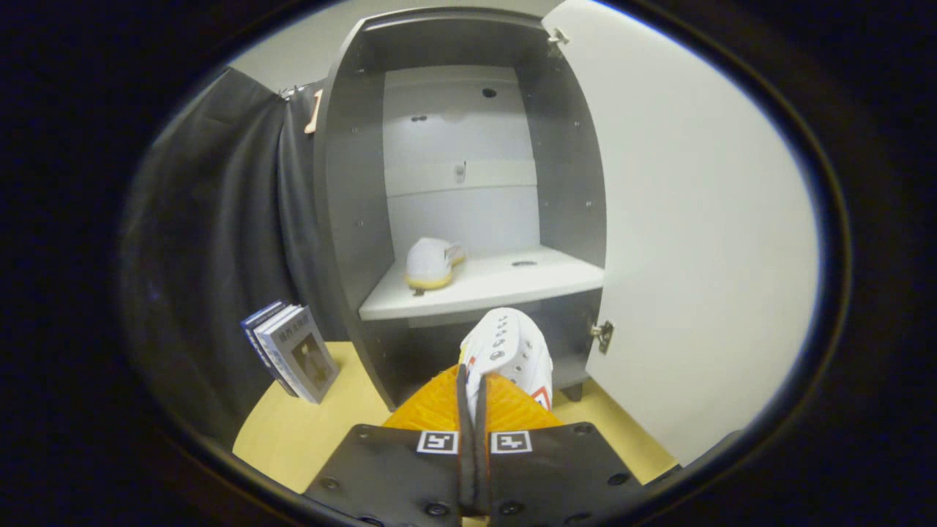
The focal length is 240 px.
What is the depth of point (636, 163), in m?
0.20
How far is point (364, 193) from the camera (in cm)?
33.8
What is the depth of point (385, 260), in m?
0.43
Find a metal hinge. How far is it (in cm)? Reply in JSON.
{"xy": [600, 331], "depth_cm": 31.5}
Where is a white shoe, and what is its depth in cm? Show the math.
Position in the image: (434, 255)
Edges: (406, 261), (452, 267)
Size in pixels = √((452 − 406)² + (267 − 261)²) = 46 px
Real size ≈ 6.3 cm
Distance from the camera = focal length × real size / size in pixels = 240 × 6.3 / 46 = 32.9 cm
